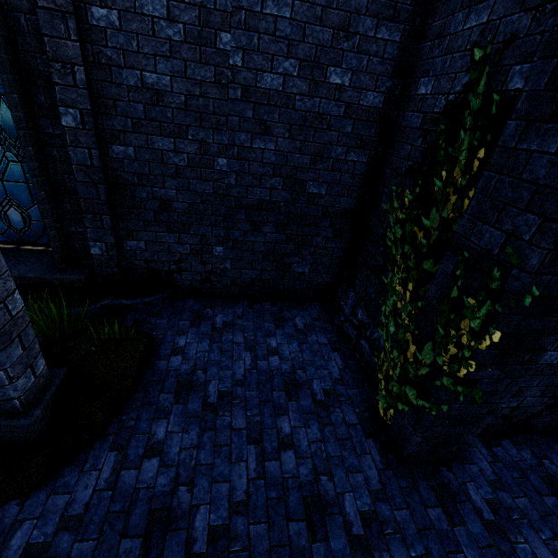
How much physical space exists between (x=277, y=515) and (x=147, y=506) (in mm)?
1257

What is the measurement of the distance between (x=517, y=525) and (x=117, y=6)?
7374 mm

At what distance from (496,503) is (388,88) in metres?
5.47

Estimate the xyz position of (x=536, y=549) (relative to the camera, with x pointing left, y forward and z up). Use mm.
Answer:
(-2580, 2832, -2715)

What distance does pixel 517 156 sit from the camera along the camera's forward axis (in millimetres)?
2138

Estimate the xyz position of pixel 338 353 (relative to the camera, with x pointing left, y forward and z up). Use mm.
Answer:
(-1018, 4856, -1278)

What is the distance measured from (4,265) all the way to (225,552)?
10.4 ft

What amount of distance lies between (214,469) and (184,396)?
3.38 feet

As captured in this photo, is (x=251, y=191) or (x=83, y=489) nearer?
(x=83, y=489)

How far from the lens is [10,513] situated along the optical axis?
8.34ft

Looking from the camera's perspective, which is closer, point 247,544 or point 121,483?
point 247,544

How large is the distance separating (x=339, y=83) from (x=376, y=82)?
54cm

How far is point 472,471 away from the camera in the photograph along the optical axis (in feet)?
11.2

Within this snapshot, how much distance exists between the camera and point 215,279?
5.52 m

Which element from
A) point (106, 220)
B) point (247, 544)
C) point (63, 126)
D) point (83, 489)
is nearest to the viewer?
point (247, 544)

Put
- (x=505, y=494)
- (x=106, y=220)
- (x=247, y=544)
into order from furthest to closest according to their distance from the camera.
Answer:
(x=106, y=220) > (x=505, y=494) > (x=247, y=544)

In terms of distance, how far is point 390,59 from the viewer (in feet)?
13.2

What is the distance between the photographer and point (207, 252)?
17.1 feet

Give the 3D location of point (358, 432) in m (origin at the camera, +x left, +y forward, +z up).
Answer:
(-1.02, 3.67, -1.98)

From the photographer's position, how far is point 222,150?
4.36 m

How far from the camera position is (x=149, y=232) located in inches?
192

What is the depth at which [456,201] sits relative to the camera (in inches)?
121
